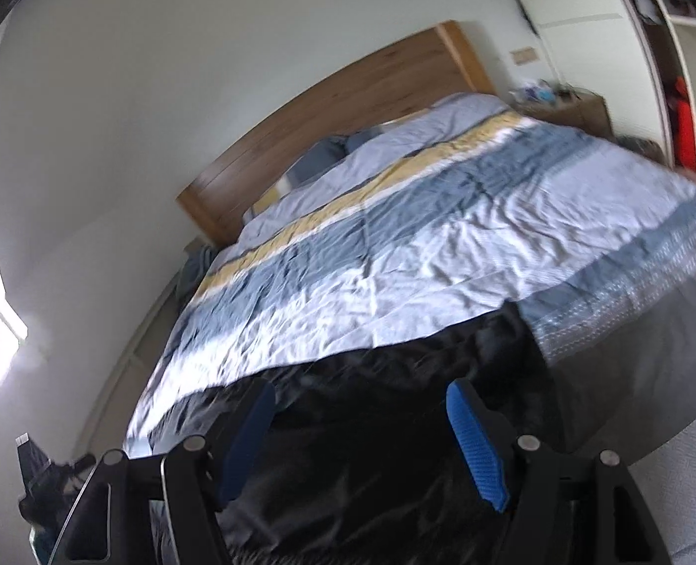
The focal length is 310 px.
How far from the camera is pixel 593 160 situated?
47.4 cm

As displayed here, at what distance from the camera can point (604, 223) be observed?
353mm

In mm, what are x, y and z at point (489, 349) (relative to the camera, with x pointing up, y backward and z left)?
(-53, -223, -114)

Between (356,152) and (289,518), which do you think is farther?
(356,152)

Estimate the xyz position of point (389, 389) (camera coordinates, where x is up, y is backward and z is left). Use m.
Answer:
(-0.084, -0.227, -0.032)

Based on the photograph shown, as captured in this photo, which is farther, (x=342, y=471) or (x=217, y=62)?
(x=217, y=62)

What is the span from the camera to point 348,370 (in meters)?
0.259

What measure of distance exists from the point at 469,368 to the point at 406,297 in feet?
0.987

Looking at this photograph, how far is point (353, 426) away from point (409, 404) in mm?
47

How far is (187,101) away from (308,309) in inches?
61.73

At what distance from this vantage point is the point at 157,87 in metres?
1.282

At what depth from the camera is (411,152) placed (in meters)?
1.104

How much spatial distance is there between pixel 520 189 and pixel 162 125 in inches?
74.45

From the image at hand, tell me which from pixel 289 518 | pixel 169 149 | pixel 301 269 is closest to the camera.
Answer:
pixel 289 518

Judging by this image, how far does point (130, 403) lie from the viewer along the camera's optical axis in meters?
1.250

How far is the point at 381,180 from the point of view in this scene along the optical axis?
109.7 cm

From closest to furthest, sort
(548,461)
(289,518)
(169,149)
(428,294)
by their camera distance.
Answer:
(548,461)
(289,518)
(428,294)
(169,149)

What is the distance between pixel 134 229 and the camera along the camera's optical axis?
1731 millimetres

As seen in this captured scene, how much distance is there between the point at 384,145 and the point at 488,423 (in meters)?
1.266

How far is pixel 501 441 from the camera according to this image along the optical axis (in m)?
0.070

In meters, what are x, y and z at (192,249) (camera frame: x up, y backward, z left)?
(0.234, -1.862, 1.048)

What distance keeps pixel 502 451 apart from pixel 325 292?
0.632 meters

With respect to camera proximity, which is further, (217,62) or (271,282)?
(217,62)
